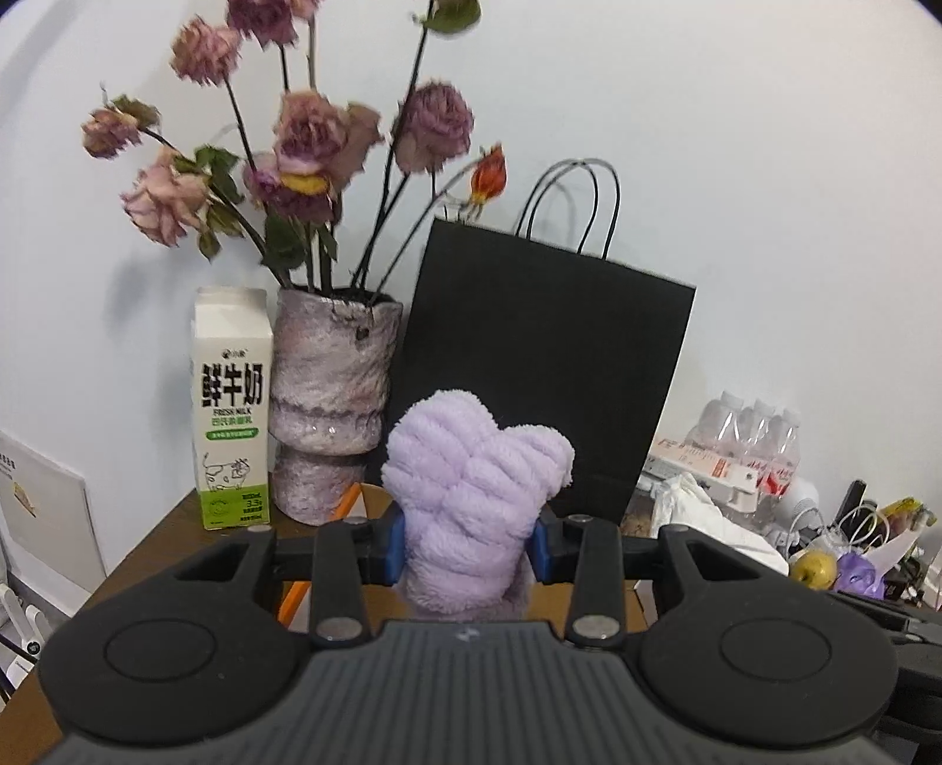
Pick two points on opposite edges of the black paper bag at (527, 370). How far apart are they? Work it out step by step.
Actual size: about 25.0 cm
Endpoints: (404, 335), (661, 409)
Size in pixels = sqrt((661 - 404)^2 + (409 - 335)^2) = 267 px
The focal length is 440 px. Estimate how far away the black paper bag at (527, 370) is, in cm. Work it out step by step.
Depth = focal length * actual size / size in pixels = 440 * 25.0 / 267 = 41.2 cm
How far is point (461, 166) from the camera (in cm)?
44.4
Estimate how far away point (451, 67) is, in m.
0.409
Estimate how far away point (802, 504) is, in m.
0.493
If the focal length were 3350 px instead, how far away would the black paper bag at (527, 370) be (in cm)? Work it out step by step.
Depth = focal length * actual size / size in pixels = 3350 * 25.0 / 267 = 313.7 cm
